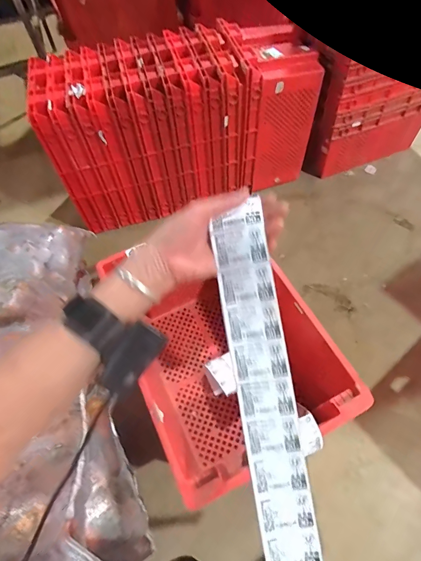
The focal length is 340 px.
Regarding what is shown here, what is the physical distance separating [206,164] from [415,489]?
1.372 meters

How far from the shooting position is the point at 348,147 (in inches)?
66.14

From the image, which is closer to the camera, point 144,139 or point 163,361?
point 163,361

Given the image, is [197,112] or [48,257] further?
[197,112]

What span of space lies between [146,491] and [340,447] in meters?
0.632

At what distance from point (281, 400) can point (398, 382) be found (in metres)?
1.042

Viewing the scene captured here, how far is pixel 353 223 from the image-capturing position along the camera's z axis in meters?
1.607

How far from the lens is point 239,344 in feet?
1.236

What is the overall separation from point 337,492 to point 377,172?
156.3cm

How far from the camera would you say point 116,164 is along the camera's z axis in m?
1.394

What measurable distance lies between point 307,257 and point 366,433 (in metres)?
0.717

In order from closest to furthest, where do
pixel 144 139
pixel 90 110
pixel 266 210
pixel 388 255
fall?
pixel 266 210 → pixel 90 110 → pixel 144 139 → pixel 388 255

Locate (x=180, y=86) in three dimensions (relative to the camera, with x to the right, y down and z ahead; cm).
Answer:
(-11.3, -72.9, 128.4)

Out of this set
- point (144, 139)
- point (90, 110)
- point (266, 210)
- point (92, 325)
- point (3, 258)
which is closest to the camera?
point (92, 325)

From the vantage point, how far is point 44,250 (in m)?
1.072

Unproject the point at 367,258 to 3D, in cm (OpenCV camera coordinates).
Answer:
(68.8, -9.7, 150.5)

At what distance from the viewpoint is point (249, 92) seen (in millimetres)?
1312

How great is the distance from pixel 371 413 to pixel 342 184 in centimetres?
119.6

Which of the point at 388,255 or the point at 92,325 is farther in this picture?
the point at 388,255

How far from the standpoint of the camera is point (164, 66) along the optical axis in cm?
130.3

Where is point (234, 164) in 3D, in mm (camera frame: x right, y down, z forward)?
(107, -530, 1558)

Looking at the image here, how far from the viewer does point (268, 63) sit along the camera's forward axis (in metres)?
1.263

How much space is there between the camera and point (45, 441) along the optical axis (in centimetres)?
47.6
